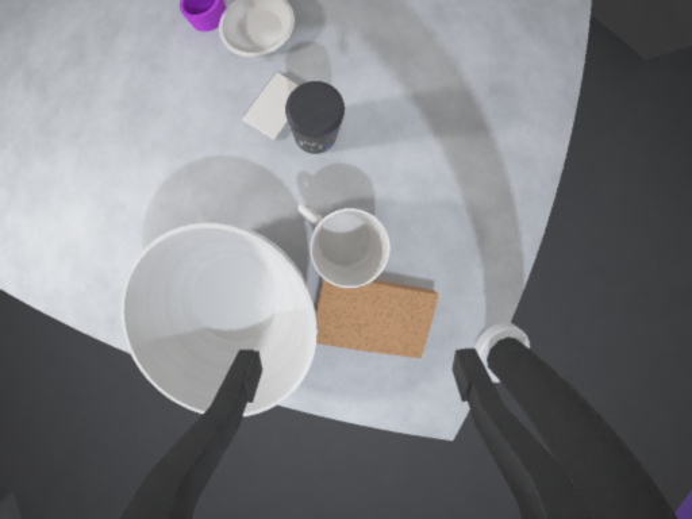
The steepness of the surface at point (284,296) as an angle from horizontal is 47°.
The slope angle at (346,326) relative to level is 0°.
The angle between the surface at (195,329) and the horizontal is 45°.
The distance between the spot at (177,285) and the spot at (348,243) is 0.223 m.
